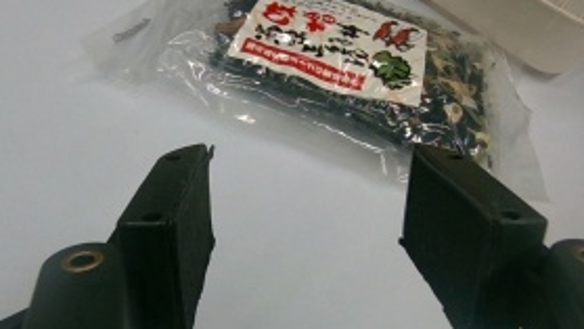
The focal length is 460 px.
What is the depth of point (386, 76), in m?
0.283
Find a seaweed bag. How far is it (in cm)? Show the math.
Position in the image: (275, 40)
Edges: (144, 4), (526, 137)
Span in the image = √((526 − 144)² + (137 − 4)²) = 404 px
Real span ≈ 27.7 cm
Distance from the camera = focal length × real span / span in the image = 460 × 27.7 / 404 = 31.5 cm
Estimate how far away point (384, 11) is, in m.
0.339
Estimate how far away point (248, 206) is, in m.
0.235
